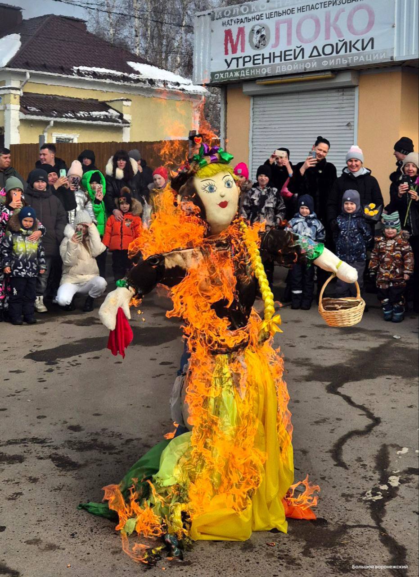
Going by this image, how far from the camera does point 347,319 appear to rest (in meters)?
4.05

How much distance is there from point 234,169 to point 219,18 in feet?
31.1

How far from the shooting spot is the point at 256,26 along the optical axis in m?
12.4

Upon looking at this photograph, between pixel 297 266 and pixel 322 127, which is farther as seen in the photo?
pixel 322 127

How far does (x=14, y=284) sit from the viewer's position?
8.40 m

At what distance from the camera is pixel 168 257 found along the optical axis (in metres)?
3.82

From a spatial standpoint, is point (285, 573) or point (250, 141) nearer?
point (285, 573)

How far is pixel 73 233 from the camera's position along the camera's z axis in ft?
29.6

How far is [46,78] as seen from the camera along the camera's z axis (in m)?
21.6

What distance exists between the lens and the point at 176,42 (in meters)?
27.2

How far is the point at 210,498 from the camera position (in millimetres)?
3703

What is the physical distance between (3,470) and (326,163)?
682cm

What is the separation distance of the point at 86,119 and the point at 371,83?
1188cm

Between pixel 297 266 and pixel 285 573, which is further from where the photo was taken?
pixel 297 266

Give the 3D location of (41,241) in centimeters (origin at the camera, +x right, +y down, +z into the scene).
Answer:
(-207, -57, 887)

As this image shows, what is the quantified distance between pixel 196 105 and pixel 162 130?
134 centimetres

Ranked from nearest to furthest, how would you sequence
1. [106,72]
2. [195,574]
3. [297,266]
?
[195,574]
[297,266]
[106,72]

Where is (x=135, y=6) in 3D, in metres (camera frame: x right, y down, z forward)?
(-2.47, -9.39, 24.00)

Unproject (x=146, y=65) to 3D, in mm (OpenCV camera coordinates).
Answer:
(-2121, -7544, 24438)

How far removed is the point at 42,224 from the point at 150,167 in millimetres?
4277

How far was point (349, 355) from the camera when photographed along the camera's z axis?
7.42 meters

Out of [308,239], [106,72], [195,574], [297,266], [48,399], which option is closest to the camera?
[195,574]

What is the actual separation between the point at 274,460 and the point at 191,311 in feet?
2.96
